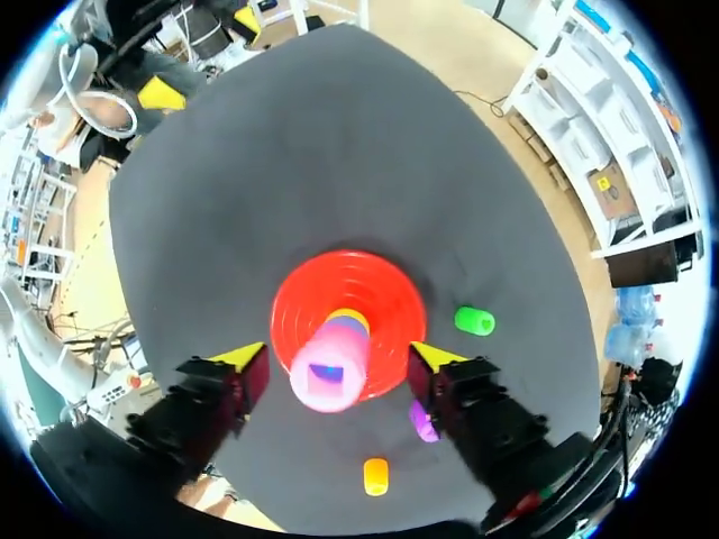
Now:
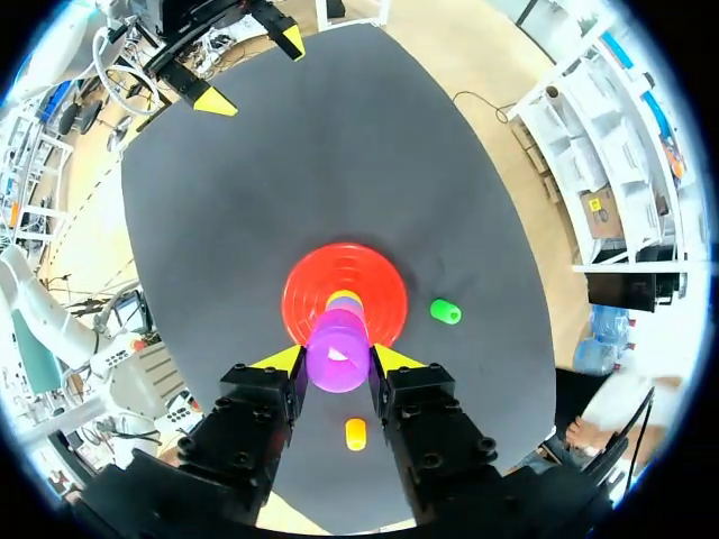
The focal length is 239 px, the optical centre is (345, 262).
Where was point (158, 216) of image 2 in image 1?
[143, 241]
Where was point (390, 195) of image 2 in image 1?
[390, 189]
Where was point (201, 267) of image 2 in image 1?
[185, 293]
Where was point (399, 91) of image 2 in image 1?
[386, 80]
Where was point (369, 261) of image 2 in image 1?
[372, 268]
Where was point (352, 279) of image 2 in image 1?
[354, 292]
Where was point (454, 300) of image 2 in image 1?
[483, 306]
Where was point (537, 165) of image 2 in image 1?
[540, 154]
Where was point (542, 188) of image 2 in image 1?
[548, 177]
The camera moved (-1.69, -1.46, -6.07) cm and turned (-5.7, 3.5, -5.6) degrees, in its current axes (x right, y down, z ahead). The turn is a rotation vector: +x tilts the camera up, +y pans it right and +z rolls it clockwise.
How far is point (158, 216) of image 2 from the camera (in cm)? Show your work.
Match in image 1: (143, 241)
Lens distortion: too large to triangulate
Depth ≈ 32.9 cm
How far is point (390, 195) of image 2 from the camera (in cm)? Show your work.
Match in image 1: (390, 189)
Lens distortion: small
Without the rotation = (390, 189) rotated by (5.7, -3.5, 5.6) degrees = (385, 167)
Parallax in y = 167 − 195 = -28 px
Pixels from centre = 167 − 262 = -95 px
Depth = (focal length × move down − pixels from centre × move ahead) ÷ parallax = (239 × (-1.46) − (-95) × (-6.07)) ÷ (-28) = (-348.94 − 576.65) ÷ (-28) = -925.59 ÷ (-28) = 33.1 cm
